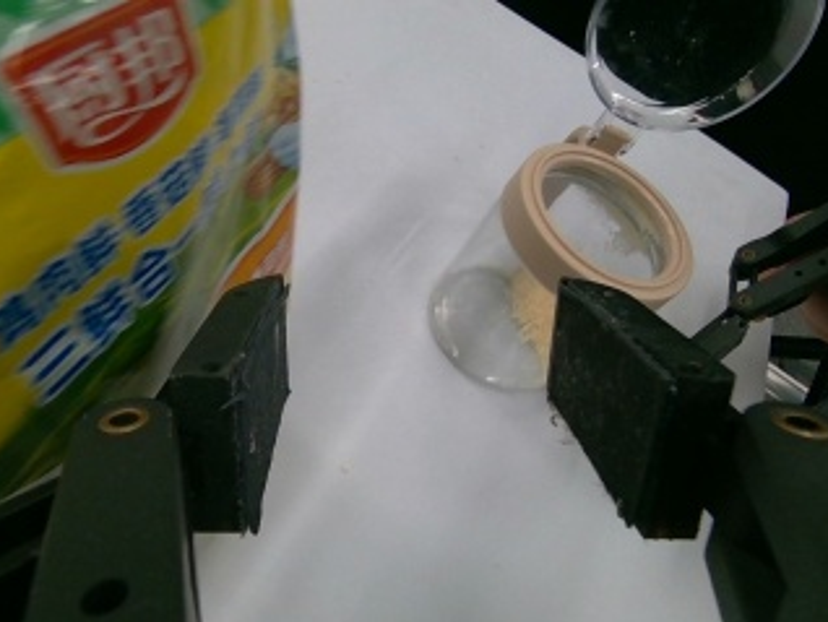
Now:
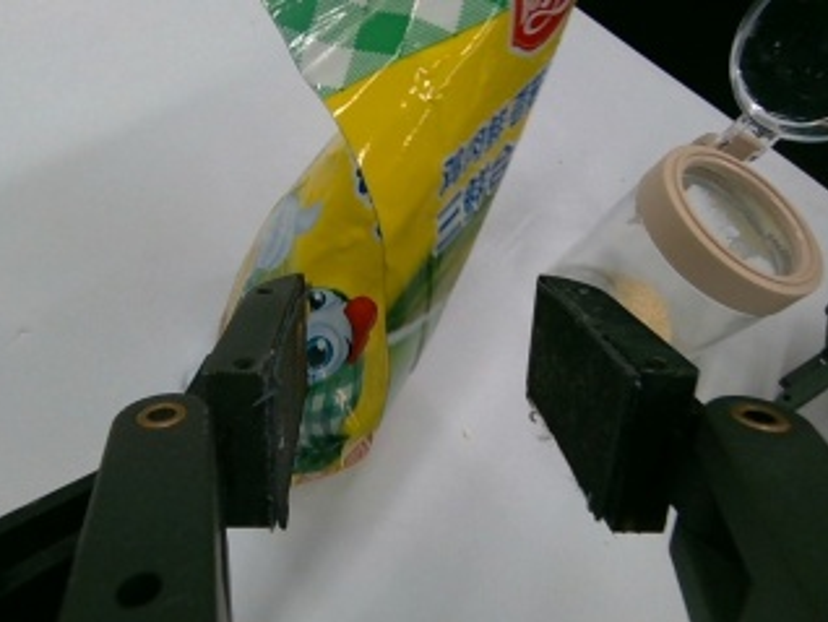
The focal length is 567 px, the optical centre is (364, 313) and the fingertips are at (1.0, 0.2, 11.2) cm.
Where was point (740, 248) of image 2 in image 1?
[622, 245]
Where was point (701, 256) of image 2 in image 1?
[564, 271]
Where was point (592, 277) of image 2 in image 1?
[486, 279]
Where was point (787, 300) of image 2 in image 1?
[655, 303]
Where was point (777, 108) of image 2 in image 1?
[641, 96]
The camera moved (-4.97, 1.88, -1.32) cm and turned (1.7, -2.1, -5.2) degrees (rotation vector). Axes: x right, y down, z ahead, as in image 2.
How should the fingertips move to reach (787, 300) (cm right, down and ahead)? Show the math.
In image 1: (655, 303)
Lens distortion: small
With the camera's turn undone = (655, 303) rotated by (-1.7, 2.1, 5.2) degrees = (681, 348)
Shift in x = 681 - 787 = -106 px
Pixels from centre = 681 - 364 = 317 px
Depth = (focal length * move right - pixels from centre * move ahead) / shift = (567 * (-4.97) - 317 * (-1.32)) / (-106) = (-2817.99 - (-418.44)) / (-106) = -2399.55 / (-106) = 22.6 cm
Right of the camera = (x - centre x) * depth / focal length = (787 - 364) * 22.6 / 567 = 16.9 cm
Down from the camera = (y - centre y) * depth / focal length = (300 - 313) * 22.6 / 567 = -0.5 cm
From the fingertips = (right, down, depth) - fingertips = (16.9, -0.5, 22.6) - (1.0, 0.2, 11.2) = (15.9, -0.7, 11.4) cm
Is that point where the fingertips would close? no
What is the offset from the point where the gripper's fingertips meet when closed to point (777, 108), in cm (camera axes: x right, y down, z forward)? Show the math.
In image 1: (641, 96)
Lens distortion: small
With the camera's turn undone = (641, 96) rotated by (-1.7, 2.1, 5.2) degrees = (682, 138)
Shift in x = 682 - 777 = -95 px
Pixels from centre = 682 - 364 = 318 px
Depth = (focal length * move right - pixels from centre * move ahead) / shift = (567 * (-4.97) - 318 * (-1.32)) / (-95) = (-2817.99 - (-419.76)) / (-95) = -2398.23 / (-95) = 25.2 cm
Right of the camera ≈ 18.5 cm
Down from the camera ≈ -9.3 cm
From the fingertips = (right, down, depth) - fingertips = (18.5, -9.3, 25.2) - (1.0, 0.2, 11.2) = (17.5, -9.5, 14.0) cm
Is that point where the fingertips would close? no
